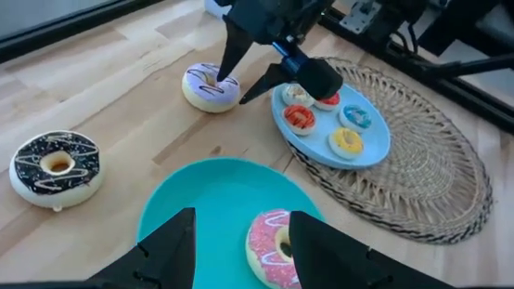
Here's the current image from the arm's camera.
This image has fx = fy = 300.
From the fingertips, the distance to the lilac donut comes to 308 millimeters.
